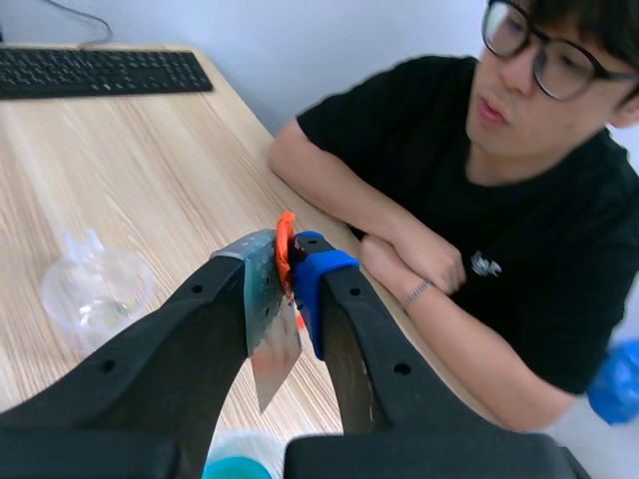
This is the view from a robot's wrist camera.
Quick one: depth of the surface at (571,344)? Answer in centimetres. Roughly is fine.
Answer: I'd estimate 47 cm.
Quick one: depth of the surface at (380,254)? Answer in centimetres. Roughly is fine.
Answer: I'd estimate 59 cm.
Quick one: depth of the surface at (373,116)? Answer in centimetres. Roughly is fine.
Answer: I'd estimate 59 cm.
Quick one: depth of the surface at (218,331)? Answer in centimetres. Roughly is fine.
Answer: I'd estimate 9 cm.
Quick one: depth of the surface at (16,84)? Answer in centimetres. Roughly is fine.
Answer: I'd estimate 58 cm.
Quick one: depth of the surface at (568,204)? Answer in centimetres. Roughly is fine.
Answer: I'd estimate 48 cm.
